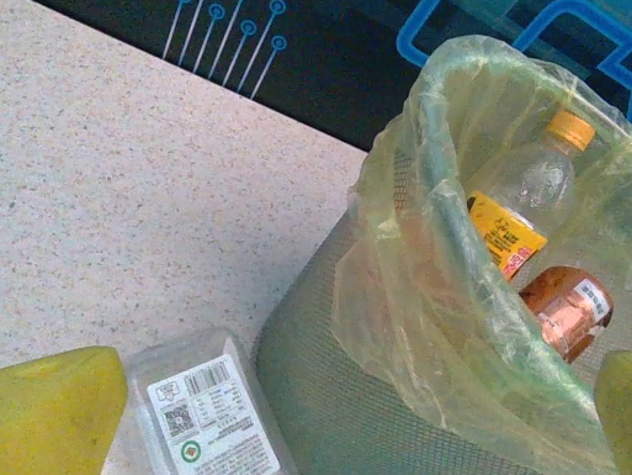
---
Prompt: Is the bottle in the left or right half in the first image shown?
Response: right

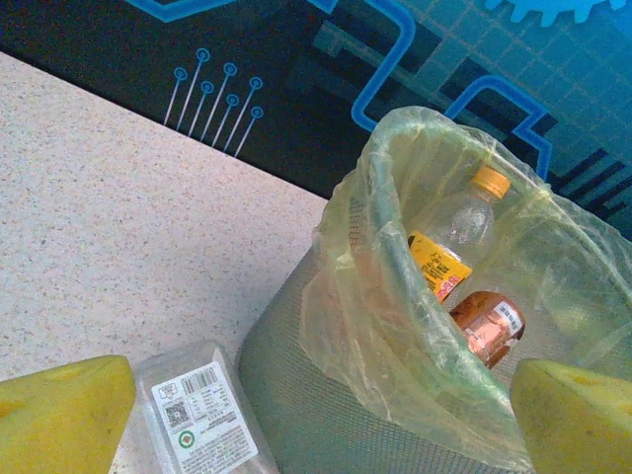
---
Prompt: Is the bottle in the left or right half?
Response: right

